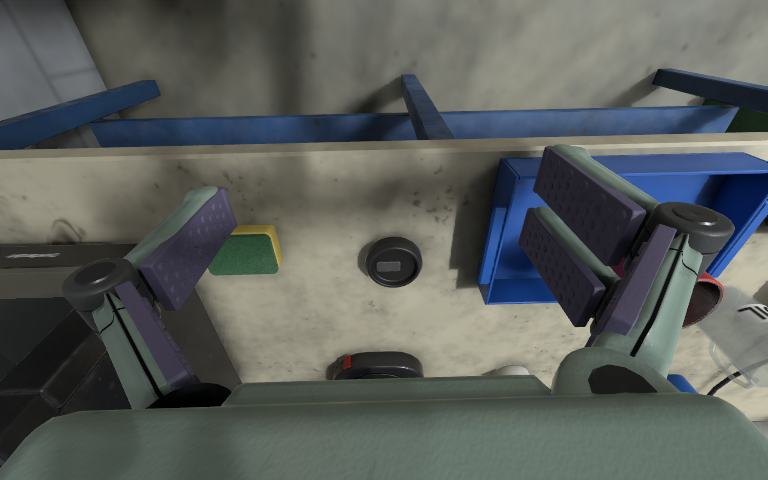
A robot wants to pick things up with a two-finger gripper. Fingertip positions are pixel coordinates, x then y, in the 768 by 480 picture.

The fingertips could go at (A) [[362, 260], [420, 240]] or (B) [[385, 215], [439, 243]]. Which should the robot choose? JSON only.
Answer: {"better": "A", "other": "misses"}

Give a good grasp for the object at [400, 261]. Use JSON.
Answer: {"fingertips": [[362, 258], [424, 253]]}

